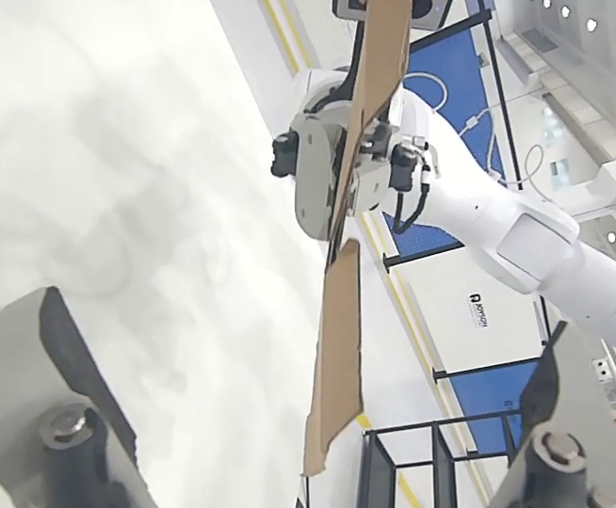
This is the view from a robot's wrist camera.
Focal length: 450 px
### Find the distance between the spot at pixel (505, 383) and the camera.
3.8 m

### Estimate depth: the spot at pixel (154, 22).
0.5 m

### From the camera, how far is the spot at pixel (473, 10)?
2.7 m

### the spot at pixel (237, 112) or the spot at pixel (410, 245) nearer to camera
the spot at pixel (237, 112)

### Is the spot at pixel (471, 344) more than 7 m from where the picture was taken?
no

